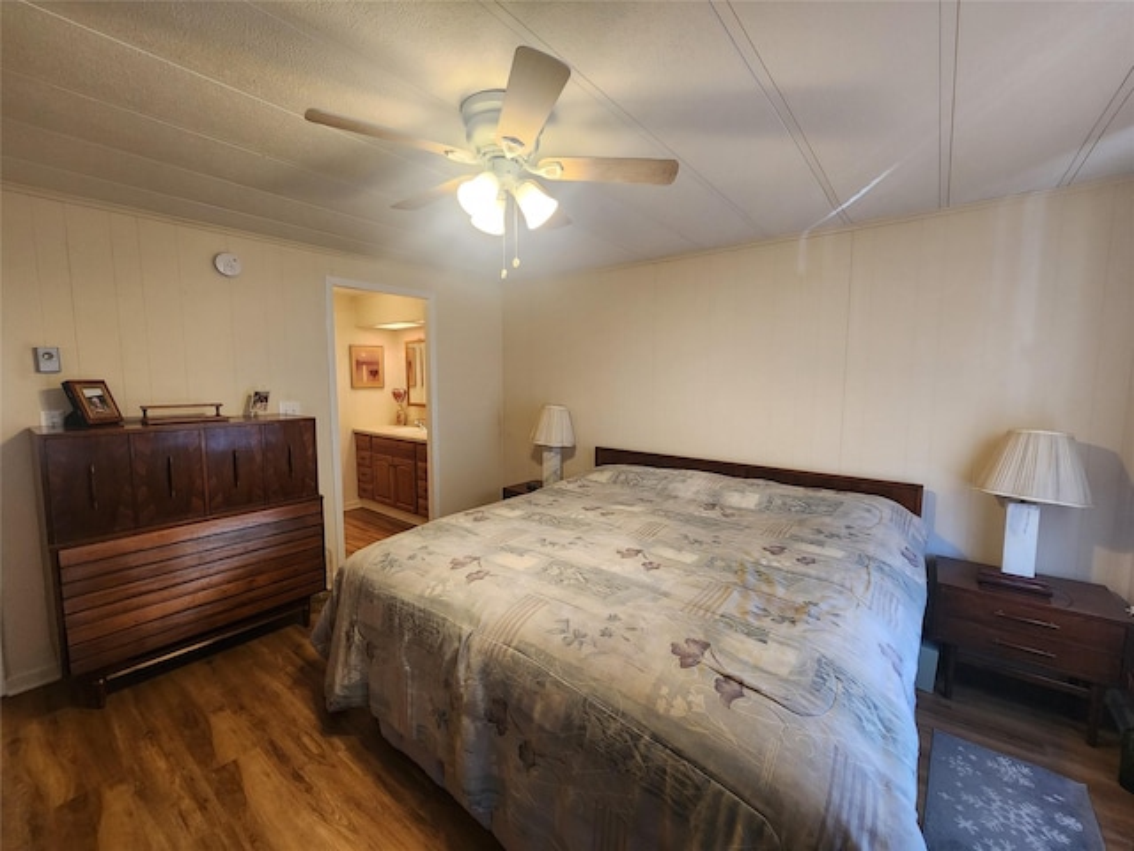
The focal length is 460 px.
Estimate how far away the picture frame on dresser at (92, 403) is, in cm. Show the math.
Edges: (62, 383), (123, 420)
Physical size ~ 34.3 cm
Size in pixels = sqrt((123 - 62)**2 + (420 - 383)**2) = 71 px
Distance = focal length * physical size / size in pixels = 460 * 34.3 / 71 = 222.2 cm
